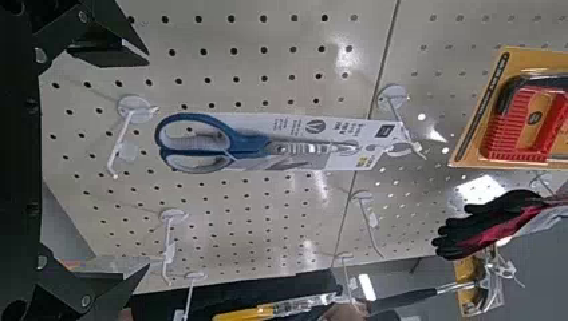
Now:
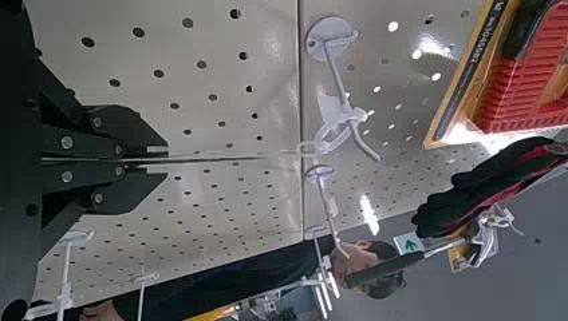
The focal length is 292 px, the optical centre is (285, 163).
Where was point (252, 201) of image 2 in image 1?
[306, 212]
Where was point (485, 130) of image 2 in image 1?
[487, 156]
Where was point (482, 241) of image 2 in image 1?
[489, 286]
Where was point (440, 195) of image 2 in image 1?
[457, 221]
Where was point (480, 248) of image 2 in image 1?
[486, 293]
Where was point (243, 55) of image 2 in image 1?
[340, 99]
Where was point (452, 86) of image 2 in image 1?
[467, 126]
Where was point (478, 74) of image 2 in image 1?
[482, 121]
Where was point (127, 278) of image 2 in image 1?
[183, 272]
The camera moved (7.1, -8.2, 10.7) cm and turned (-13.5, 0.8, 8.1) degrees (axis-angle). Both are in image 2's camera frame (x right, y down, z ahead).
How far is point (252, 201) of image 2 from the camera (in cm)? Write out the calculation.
Match in image 1: (306, 212)
Lens distortion: small
With the camera's turn undone = (306, 212) rotated by (13.5, -0.8, -8.1) degrees = (303, 140)
Disparity in y = 140 − 201 = -61 px
Pixels from centre = 140 − 163 = -23 px
Depth = (focal length × move down − pixels from centre × move ahead) ÷ disparity = (292 × (-8.2) − (-23) × 10.7) ÷ (-61) = (-2394.4 − (-246.1)) ÷ (-61) = -2148.3 ÷ (-61) = 35.2 cm
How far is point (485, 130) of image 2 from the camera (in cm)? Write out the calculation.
Match in image 1: (487, 156)
Lens distortion: small
With the camera's turn undone = (487, 156) rotated by (13.5, -0.8, -8.1) degrees = (482, 56)
Disparity in y = 56 − 130 = -74 px
Pixels from centre = 56 − 163 = -107 px
Depth = (focal length × move down − pixels from centre × move ahead) ÷ disparity = (292 × (-8.2) − (-107) × 10.7) ÷ (-74) = (-2394.4 − (-1144.9)) ÷ (-74) = -1249.5 ÷ (-74) = 16.9 cm
